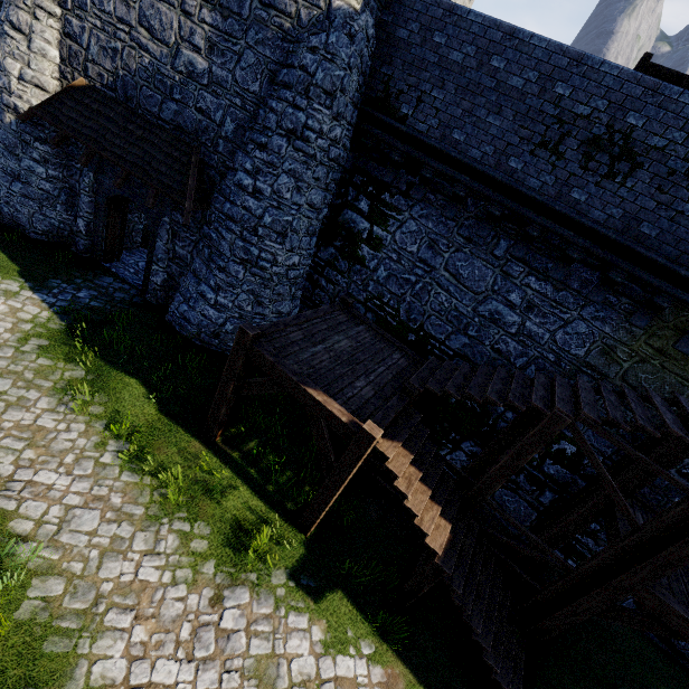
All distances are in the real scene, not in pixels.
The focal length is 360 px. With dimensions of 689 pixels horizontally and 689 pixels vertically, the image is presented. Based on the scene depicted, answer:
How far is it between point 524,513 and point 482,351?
16.7ft

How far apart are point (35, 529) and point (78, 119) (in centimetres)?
1065

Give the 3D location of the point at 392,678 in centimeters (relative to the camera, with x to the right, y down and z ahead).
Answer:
(80, 566, 602)

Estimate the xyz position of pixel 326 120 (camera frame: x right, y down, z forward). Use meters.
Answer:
(-0.44, -5.29, 8.49)

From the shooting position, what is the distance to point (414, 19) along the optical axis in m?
8.41

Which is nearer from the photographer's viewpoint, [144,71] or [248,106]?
[248,106]

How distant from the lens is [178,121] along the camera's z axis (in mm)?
9806

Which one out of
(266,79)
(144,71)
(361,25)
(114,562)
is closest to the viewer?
(114,562)

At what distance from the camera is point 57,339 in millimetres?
9195

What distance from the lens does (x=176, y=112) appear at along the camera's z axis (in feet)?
31.9

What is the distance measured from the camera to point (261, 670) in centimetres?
542

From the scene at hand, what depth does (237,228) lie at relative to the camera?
9.40m

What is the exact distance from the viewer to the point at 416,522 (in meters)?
6.34

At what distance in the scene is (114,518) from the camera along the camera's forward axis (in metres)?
6.36

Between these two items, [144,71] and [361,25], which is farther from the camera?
[144,71]

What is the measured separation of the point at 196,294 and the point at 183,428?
4.27m

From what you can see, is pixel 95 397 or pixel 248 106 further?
pixel 248 106

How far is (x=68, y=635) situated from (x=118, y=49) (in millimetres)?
13141

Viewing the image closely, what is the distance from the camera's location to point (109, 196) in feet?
37.5

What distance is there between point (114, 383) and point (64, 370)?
1.28 m

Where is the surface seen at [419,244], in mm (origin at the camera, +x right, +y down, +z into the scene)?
(2121, -2816, 10134)

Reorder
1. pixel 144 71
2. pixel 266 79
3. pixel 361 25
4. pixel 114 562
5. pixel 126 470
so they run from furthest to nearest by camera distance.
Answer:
pixel 144 71 > pixel 266 79 > pixel 361 25 > pixel 126 470 > pixel 114 562

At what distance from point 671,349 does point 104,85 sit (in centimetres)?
1613
